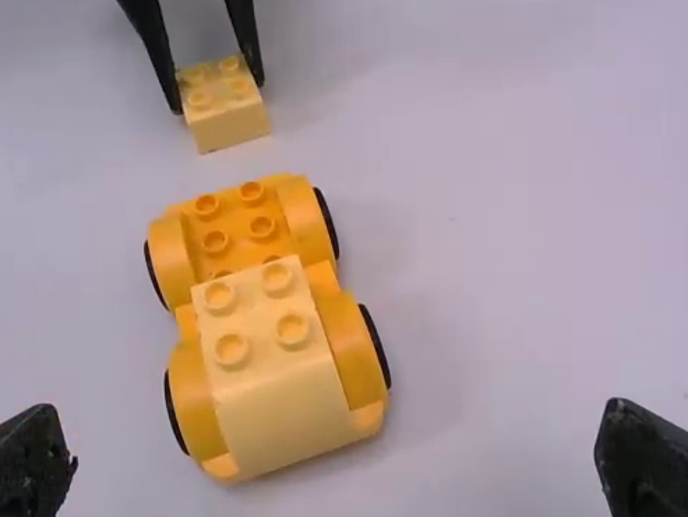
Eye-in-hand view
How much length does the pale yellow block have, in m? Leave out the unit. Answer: 0.05
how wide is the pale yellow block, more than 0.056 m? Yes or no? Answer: No.
